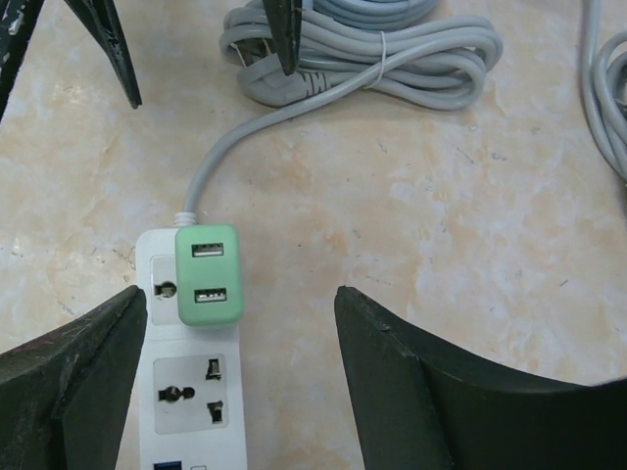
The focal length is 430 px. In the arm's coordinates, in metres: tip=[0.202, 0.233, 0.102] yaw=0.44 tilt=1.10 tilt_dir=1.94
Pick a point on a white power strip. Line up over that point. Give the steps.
White power strip: at (191, 416)
Going straight down, the gripper lands at: (237, 300)
Error right in the picture ≈ -0.014 m
Error up in the picture ≈ -0.050 m
Picture right, in the arm's axes = (cos(yaw), sin(yaw)) = (cos(0.44), sin(0.44)) = (0.905, 0.426)
Picture up, in the arm's axes = (-sin(yaw), cos(yaw)) = (-0.426, 0.905)
Move = error right × picture right + error up × picture up = -0.014 × (0.905, 0.426) + (-0.050) × (-0.426, 0.905) = (0.009, -0.051) m
New position = tip + move = (0.202, 0.233) + (0.009, -0.051) = (0.211, 0.182) m
Distance to move = √(0.009² + (-0.051)²) = 0.052 m
Already lined up (within 0.02 m)? 0.052 ≥ 0.02, so no
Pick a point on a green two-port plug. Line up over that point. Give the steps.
Green two-port plug: at (209, 268)
Going straight down, the gripper lands at: (237, 300)
Error right in the picture ≈ -0.011 m
Error up in the picture ≈ 0.013 m
Picture right, in the arm's axes = (cos(yaw), sin(yaw)) = (cos(0.44), sin(0.44)) = (0.905, 0.426)
Picture up, in the arm's axes = (-sin(yaw), cos(yaw)) = (-0.426, 0.905)
Move = error right × picture right + error up × picture up = -0.011 × (0.905, 0.426) + 0.013 × (-0.426, 0.905) = (-0.015, 0.007) m
New position = tip + move = (0.202, 0.233) + (-0.015, 0.007) = (0.187, 0.240) m
Distance to move = √((-0.015)² + 0.007²) = 0.017 m
Already lined up (within 0.02 m)? 0.017 < 0.02, so yes
